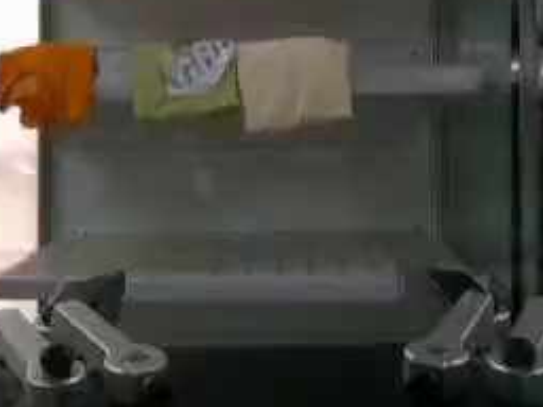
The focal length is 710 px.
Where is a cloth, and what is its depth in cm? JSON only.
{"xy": [293, 71], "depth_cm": 122.9}
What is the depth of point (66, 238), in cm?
159.6
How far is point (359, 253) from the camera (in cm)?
139.4
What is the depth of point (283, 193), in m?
1.604
